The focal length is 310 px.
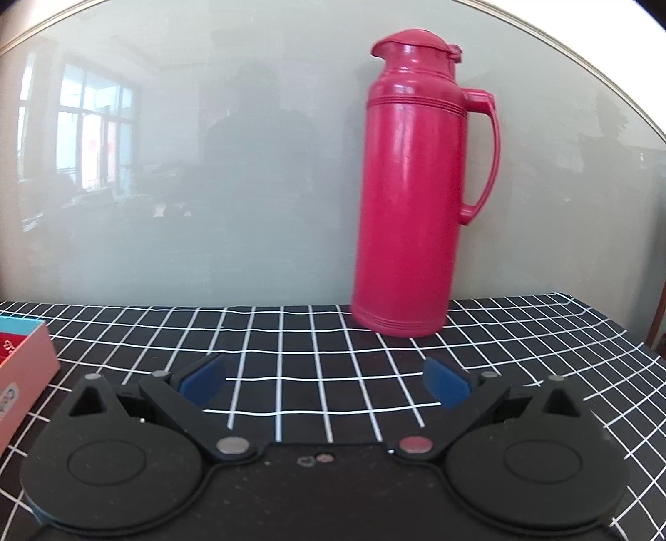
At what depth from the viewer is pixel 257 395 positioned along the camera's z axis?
0.260m

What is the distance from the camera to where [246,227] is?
1.398ft

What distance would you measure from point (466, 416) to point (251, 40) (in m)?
0.485

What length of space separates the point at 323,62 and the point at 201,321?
396mm

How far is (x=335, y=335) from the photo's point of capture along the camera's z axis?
0.370 metres

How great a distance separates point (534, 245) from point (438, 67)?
0.390 metres

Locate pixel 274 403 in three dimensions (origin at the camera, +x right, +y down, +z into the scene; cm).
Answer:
(-4.4, 10.4, 25.1)

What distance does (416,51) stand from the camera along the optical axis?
0.279 m

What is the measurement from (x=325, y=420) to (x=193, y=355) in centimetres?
16.4

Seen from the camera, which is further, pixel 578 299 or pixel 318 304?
pixel 578 299

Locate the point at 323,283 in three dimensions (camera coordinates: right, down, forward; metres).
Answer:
(-0.004, 0.000, 0.468)

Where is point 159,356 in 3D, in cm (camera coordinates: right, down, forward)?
(-18.2, 8.0, 29.6)

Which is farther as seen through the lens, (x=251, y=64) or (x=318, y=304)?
(x=318, y=304)

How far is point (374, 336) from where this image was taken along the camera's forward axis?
368 millimetres

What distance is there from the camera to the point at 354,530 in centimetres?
3.6

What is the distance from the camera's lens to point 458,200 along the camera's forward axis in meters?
0.336

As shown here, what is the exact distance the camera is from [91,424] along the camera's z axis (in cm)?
5.1

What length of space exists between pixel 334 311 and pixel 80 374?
33.6 cm

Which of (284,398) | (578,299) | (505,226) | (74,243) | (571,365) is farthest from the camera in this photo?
(578,299)

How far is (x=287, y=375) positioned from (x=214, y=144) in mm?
319

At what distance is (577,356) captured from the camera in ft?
1.010

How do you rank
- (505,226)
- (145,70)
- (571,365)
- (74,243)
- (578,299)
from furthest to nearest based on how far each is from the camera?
(578,299) > (505,226) > (74,243) > (145,70) > (571,365)

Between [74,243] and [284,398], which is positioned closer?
[284,398]
